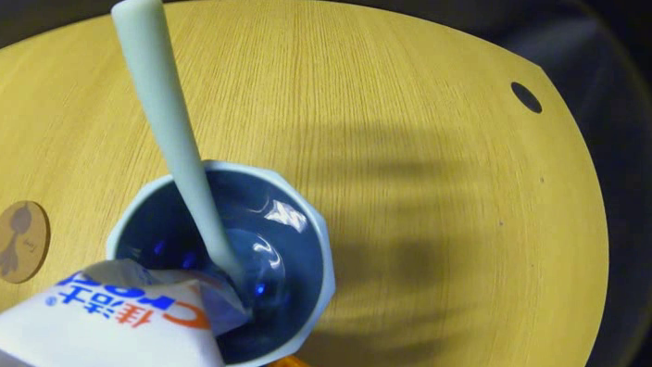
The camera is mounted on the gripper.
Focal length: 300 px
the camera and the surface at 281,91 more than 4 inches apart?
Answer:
yep
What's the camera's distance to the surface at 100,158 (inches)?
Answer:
Roughly 7.6 inches from the viewpoint.
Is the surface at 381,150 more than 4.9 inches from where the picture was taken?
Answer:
yep
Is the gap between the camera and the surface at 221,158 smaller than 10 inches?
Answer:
yep
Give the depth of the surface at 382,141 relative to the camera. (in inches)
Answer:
Roughly 9.3 inches from the viewpoint.
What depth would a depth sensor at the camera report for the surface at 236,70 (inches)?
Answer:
Roughly 10.0 inches from the viewpoint.
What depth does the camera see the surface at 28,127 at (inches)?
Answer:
Roughly 7.7 inches.
